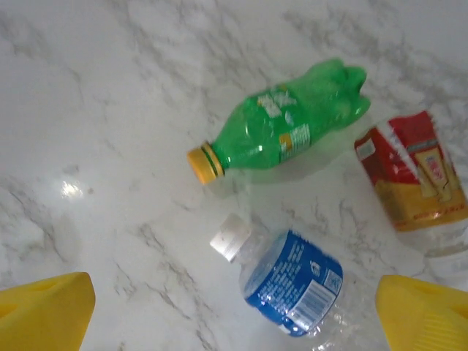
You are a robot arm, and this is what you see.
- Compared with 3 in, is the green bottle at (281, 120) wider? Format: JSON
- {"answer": false}
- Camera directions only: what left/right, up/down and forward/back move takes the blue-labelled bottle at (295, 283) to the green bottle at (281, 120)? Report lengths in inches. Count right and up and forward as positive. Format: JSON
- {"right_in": -0.1, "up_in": 4.4, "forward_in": 1.3}
